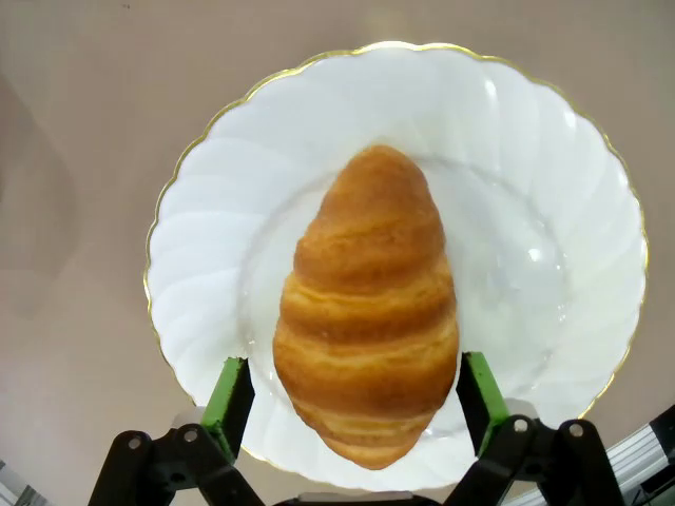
distance from the bread located at <366, 310> to the white plate located at <526, 191> is roughly 71 mm
The real width of the bread located at <366, 310> is roughly 61 mm.
The distance between the lens and the white plate located at <526, 191> is 121 mm.
